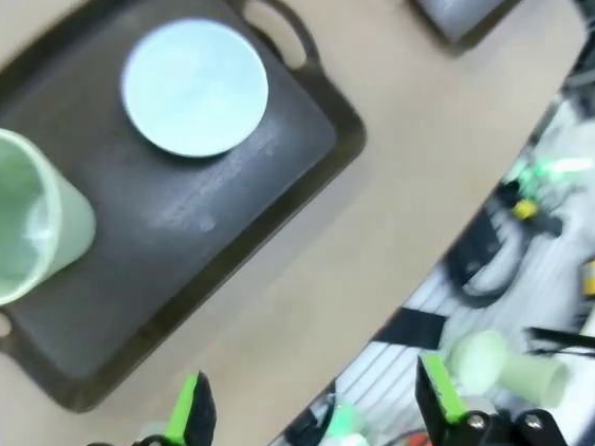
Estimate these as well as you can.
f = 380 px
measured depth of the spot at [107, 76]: 12in
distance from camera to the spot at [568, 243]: 29in
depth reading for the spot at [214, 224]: 13in
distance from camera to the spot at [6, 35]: 11in
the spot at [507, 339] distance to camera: 26in
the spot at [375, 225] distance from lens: 16in
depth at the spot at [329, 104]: 14in
